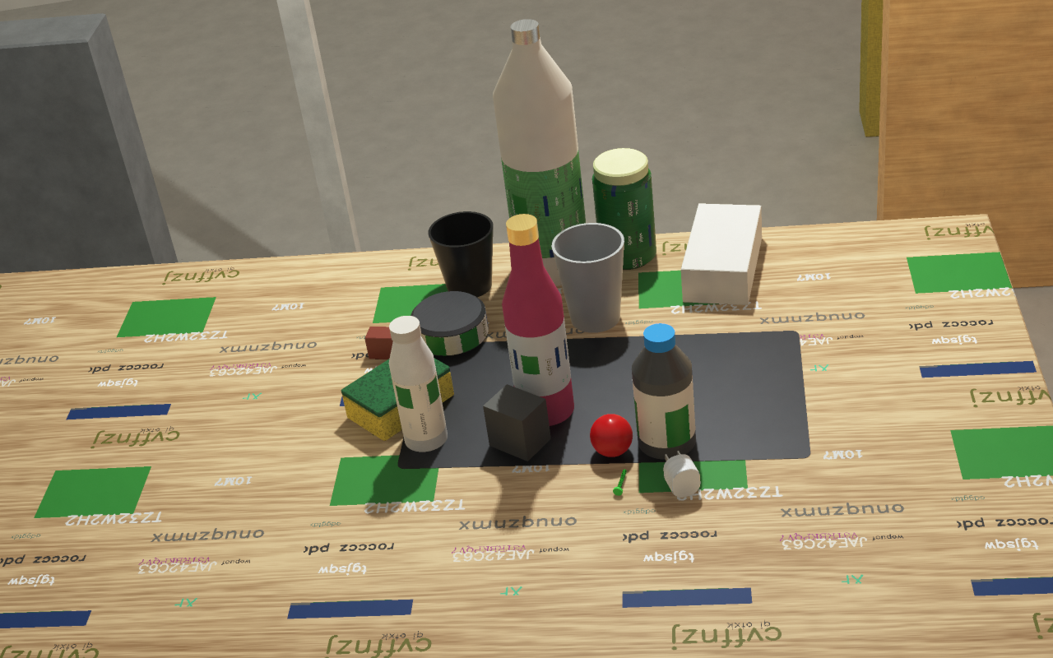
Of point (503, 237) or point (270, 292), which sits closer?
point (270, 292)

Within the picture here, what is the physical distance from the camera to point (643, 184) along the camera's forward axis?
1736mm

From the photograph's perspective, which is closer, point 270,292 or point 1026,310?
point 270,292

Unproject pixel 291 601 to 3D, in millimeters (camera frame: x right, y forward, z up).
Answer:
(-218, 1420, -253)

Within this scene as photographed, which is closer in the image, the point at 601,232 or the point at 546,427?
the point at 546,427

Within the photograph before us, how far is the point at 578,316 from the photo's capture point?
1697 mm

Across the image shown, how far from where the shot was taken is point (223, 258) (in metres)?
3.483

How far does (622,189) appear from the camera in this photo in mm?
1730

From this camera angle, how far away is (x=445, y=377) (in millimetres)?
1619

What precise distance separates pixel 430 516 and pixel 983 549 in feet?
1.698

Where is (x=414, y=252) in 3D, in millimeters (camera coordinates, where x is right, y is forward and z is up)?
(-138, 1880, 93)

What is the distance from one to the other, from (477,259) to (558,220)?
0.103m

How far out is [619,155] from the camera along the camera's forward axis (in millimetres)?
1755

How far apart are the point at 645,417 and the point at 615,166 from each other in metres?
0.360

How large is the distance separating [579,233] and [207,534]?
52.2 centimetres

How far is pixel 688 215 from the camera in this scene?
3.414 m

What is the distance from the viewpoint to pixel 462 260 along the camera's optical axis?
1745 millimetres

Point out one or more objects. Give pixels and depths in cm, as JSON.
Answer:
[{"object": "bottle", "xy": [535, 323], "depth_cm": 150.6}, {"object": "cup", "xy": [591, 279], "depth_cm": 165.3}]
